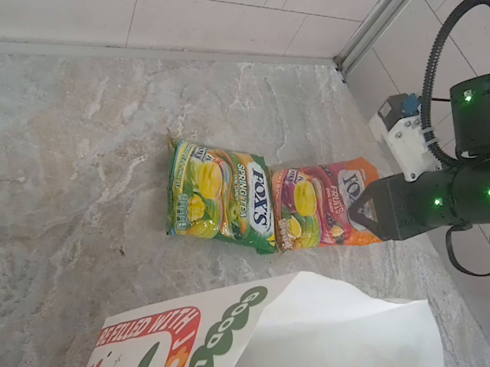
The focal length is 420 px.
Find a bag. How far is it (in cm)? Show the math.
Location: (217, 181)
Opposite edges: (169, 185), (270, 206)
Apparent size = sqrt((270 - 169)^2 + (206 - 185)^2) = 103 px
True size ≈ 13.7 cm
Distance = focal length * true size / apparent size = 420 * 13.7 / 103 = 55.9 cm
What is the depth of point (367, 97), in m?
0.858
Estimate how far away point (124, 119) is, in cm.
54.9
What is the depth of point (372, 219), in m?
0.502
